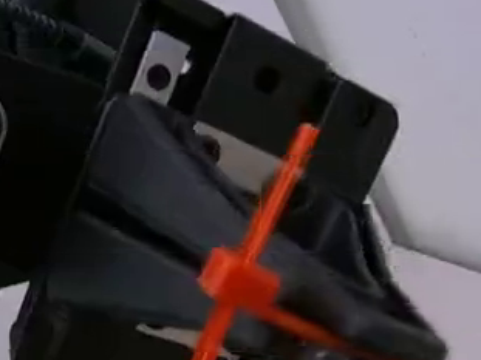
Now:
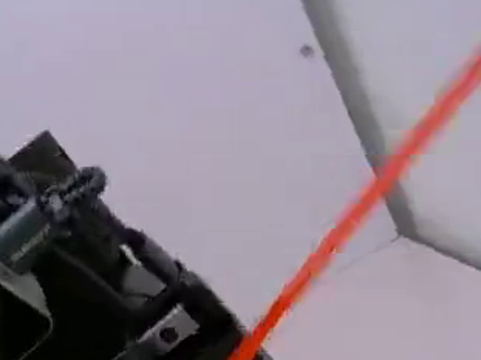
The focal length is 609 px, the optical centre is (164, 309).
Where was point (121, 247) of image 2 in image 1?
moved
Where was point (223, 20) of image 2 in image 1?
hidden
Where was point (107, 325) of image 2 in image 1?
moved
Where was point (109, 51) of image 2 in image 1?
hidden
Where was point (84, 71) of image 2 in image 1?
hidden
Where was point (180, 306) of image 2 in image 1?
moved
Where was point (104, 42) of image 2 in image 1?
hidden
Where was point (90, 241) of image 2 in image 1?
moved
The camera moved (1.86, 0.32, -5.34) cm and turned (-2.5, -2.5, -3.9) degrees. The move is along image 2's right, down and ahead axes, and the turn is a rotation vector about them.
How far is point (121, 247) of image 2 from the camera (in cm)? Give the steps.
Match in image 1: it moved, so can't triangulate
Depth by eye ≈ 24.7 cm
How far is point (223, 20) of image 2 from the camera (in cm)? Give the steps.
Match in image 1: hidden, so can't triangulate
Depth by eye ≈ 76.0 cm
